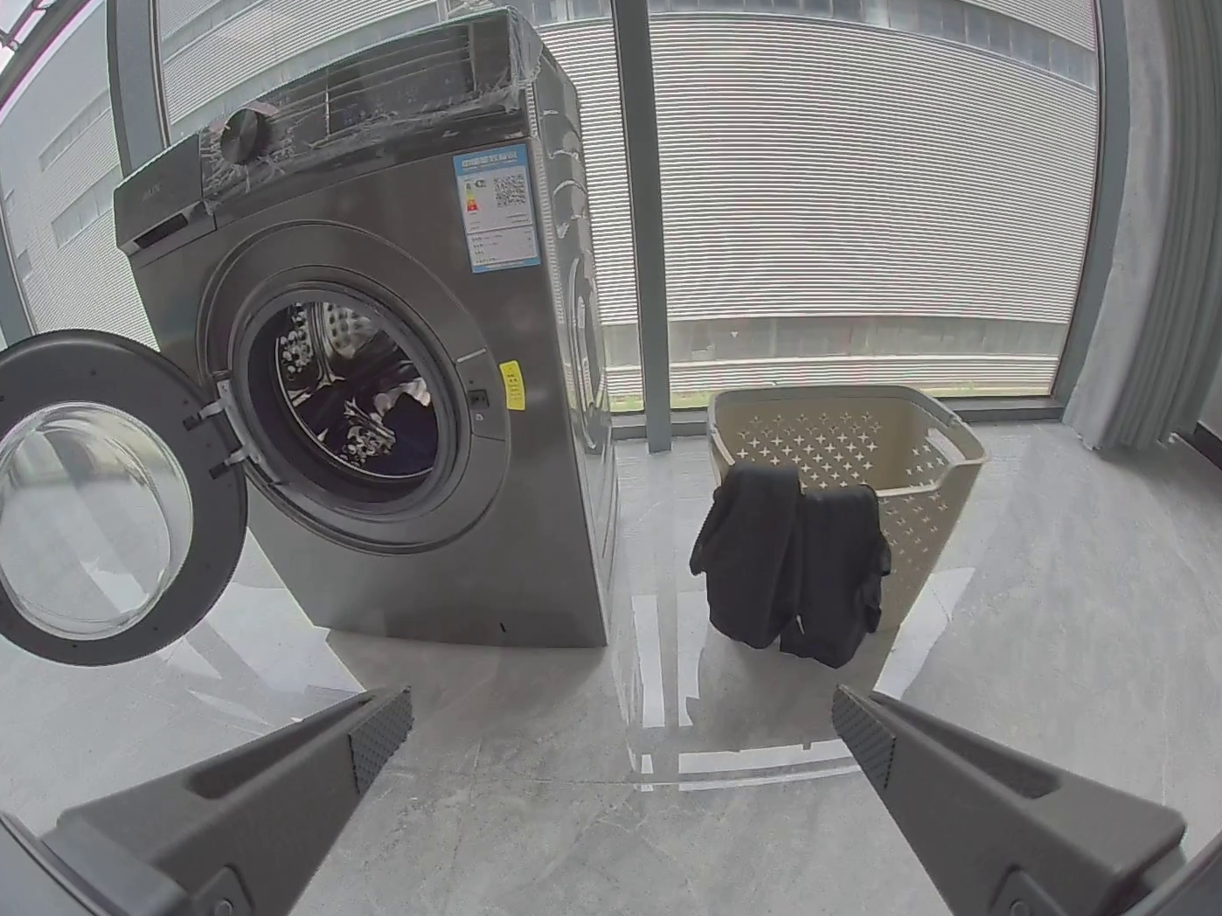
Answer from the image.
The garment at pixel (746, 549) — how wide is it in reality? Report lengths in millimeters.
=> From the image, the width of the garment at pixel (746, 549) is estimated at 134 mm.
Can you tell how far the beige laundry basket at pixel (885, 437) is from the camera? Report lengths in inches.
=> The camera sees the beige laundry basket at pixel (885, 437) at a depth of 28.3 in.
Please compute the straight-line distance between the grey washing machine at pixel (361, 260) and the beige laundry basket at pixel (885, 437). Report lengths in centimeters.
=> The segment joining the grey washing machine at pixel (361, 260) and the beige laundry basket at pixel (885, 437) has a length of 82.2 cm.
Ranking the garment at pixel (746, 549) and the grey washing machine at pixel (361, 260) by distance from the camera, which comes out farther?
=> Seen from the camera, of the garment at pixel (746, 549) and the grey washing machine at pixel (361, 260) the further one is the garment.
